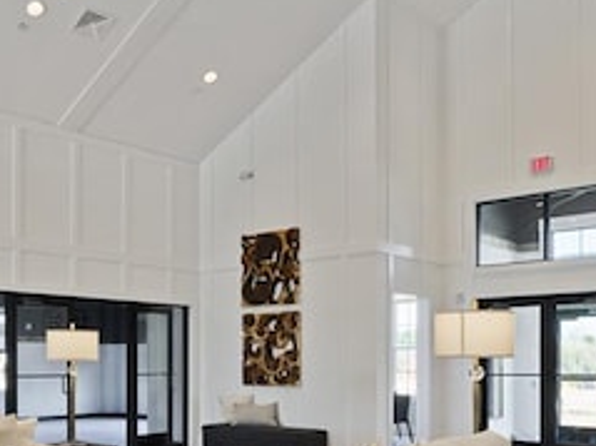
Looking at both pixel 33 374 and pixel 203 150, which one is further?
pixel 203 150

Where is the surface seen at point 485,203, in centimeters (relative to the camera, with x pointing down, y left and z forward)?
(-22, -227, 1036)

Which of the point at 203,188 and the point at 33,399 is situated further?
the point at 203,188

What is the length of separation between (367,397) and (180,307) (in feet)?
9.75

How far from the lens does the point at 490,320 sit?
4882mm

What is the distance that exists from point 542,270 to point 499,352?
5165 mm

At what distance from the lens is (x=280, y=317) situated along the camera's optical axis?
1034cm

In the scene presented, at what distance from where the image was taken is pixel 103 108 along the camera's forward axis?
31.3ft

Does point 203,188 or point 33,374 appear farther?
point 203,188

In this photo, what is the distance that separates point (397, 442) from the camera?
9.87m

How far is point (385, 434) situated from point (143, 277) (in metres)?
3.58

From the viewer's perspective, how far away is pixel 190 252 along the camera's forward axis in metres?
11.1

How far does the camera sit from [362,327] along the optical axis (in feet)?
31.4

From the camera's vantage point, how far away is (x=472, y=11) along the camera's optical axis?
35.1 ft

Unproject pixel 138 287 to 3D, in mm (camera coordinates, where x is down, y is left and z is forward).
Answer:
(823, 2013, 10372)

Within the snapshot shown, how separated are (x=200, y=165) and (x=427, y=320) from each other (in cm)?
368

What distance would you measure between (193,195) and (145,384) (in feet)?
8.57

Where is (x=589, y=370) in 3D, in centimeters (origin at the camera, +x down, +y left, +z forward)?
(166, -325, 939)

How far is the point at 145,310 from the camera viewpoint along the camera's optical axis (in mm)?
10699

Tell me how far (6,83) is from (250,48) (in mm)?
2836

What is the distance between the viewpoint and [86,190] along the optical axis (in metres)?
9.76
